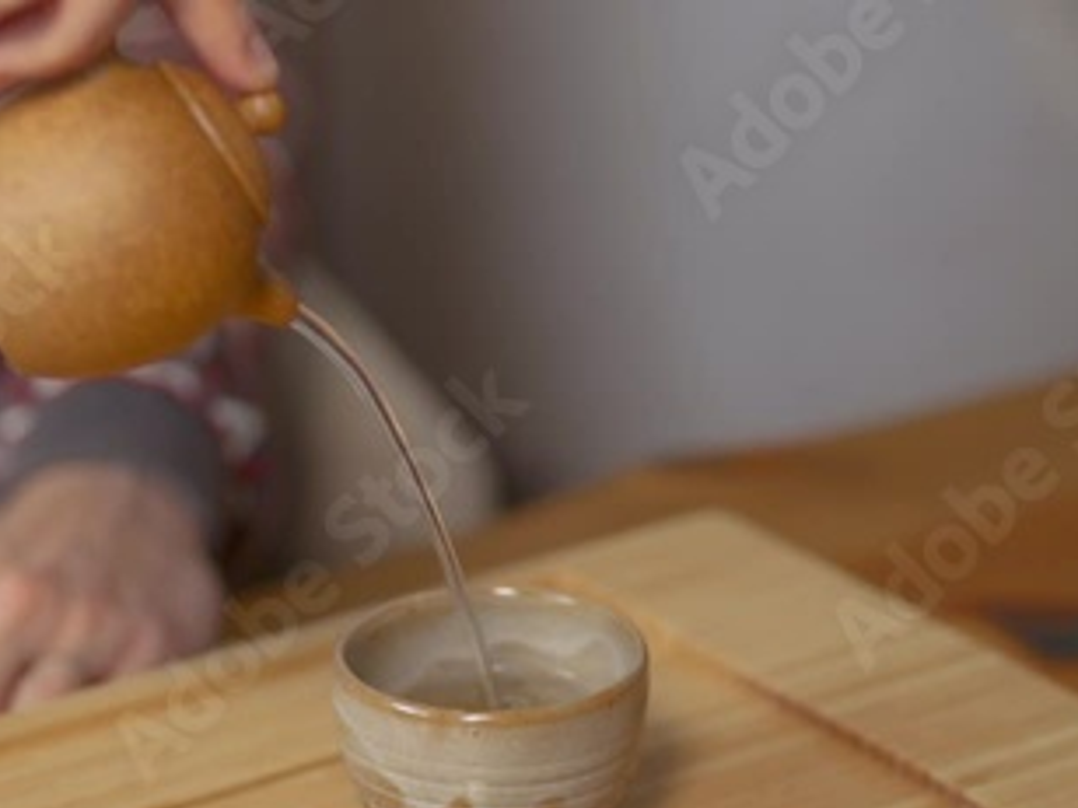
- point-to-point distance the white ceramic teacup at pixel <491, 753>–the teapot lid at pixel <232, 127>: 6.4 inches
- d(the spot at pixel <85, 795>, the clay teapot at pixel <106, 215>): 6.8 inches
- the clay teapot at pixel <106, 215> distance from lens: 37.8 inches
